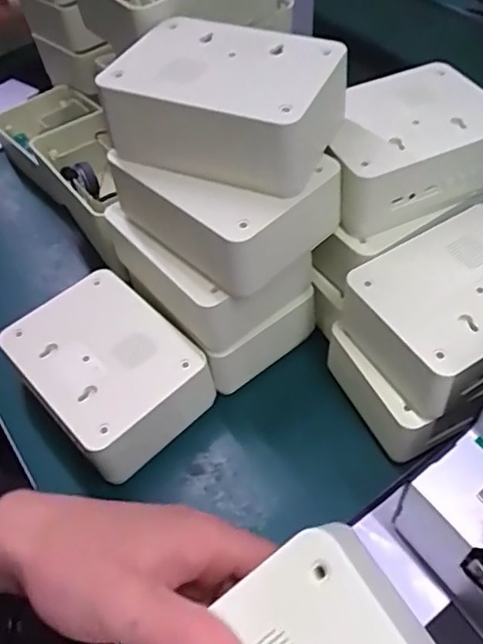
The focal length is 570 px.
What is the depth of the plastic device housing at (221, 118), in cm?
37.8
